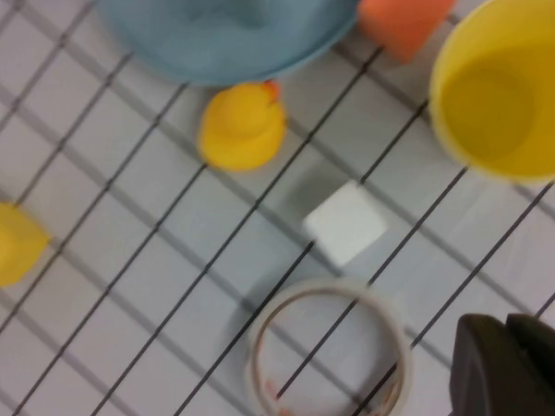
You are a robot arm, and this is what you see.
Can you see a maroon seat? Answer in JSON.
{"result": false}

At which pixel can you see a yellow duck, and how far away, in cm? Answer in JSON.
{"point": [242, 126], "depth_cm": 31}

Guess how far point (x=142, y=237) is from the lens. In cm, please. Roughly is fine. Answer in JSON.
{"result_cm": 35}

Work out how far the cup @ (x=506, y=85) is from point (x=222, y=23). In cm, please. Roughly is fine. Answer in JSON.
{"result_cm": 17}

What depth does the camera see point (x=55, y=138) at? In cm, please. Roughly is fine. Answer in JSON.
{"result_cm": 36}

